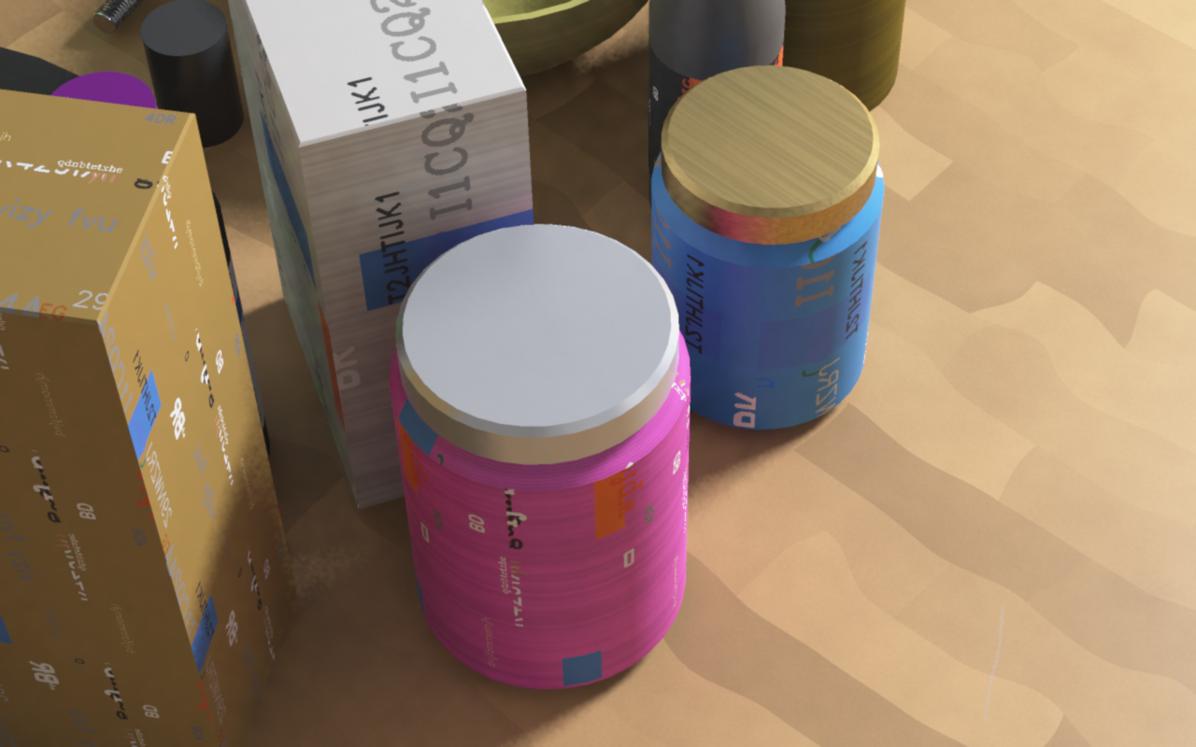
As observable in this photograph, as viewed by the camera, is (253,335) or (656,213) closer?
(656,213)

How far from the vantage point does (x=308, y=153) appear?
574 millimetres

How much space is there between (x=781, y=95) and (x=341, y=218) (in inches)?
5.76

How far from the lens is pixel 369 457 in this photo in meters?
0.673

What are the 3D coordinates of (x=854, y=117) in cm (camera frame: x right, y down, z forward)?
(7.6, -7.6, 65.6)

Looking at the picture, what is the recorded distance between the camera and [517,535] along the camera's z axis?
58.4cm

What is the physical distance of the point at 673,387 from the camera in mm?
586

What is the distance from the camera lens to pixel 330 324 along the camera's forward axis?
62.4cm

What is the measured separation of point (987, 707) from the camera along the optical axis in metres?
0.642

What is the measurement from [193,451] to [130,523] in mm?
28

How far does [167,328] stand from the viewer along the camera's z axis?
1.711 ft

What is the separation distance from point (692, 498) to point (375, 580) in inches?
4.00

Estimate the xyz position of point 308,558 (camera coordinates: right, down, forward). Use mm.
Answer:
(-88, 57, 680)

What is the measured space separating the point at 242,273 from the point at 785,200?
21.4 centimetres

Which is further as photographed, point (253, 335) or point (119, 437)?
point (253, 335)

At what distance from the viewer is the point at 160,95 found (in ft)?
2.569

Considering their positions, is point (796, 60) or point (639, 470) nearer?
point (639, 470)
